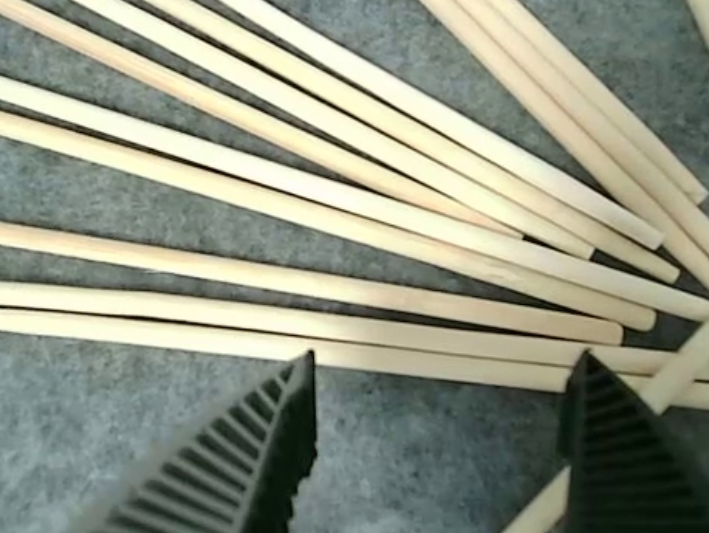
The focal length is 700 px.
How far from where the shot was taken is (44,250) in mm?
165

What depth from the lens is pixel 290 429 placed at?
0.108 metres

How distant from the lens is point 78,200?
6.59 inches

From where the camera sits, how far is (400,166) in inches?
6.22

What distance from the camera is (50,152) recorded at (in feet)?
0.557

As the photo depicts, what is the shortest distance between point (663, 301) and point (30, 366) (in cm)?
14.1

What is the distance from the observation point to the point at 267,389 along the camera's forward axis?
0.116 meters

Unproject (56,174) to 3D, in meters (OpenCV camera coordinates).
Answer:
(-0.071, -0.022, 0.169)

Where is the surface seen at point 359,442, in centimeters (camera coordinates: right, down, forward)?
(0.1, 3.8, 15.3)

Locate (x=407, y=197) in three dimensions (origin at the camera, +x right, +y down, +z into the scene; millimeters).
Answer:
(12, -16, 157)

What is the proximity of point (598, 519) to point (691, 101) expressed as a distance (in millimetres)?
109

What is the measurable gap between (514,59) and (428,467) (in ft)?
0.306

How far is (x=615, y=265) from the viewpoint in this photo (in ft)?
0.501

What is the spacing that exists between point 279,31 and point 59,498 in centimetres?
11.7

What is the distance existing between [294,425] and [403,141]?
75mm

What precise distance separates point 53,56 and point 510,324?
0.417ft

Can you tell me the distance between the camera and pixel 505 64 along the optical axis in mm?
158

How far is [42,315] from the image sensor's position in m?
0.163
